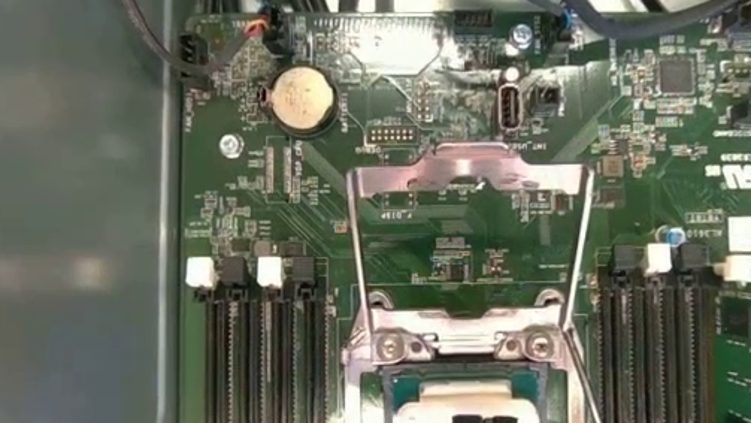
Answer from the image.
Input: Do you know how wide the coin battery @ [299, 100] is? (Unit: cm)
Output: 2.2 cm
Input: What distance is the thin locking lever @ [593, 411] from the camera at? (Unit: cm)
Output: 18.7 cm
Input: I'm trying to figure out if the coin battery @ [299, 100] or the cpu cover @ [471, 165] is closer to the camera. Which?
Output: the cpu cover
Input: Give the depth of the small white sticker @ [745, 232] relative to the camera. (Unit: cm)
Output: 19.4 cm
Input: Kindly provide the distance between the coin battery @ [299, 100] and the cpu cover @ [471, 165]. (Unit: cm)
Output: 7.2 cm
